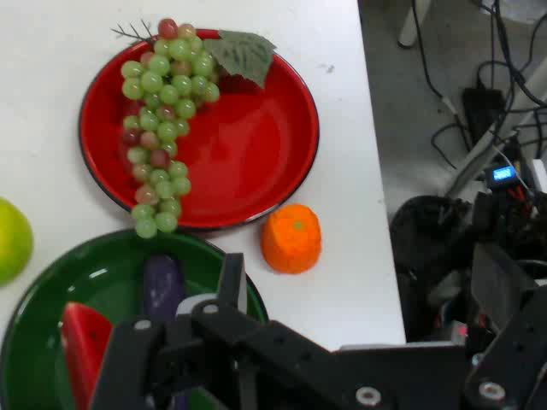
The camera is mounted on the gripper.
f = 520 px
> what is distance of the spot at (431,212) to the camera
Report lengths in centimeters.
97.3cm
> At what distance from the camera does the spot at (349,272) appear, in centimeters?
50.8cm
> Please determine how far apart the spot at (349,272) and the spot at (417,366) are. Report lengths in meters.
0.400m
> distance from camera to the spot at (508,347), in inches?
4.2in
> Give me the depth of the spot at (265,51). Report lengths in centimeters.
53.9cm
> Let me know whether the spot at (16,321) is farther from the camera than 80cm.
no
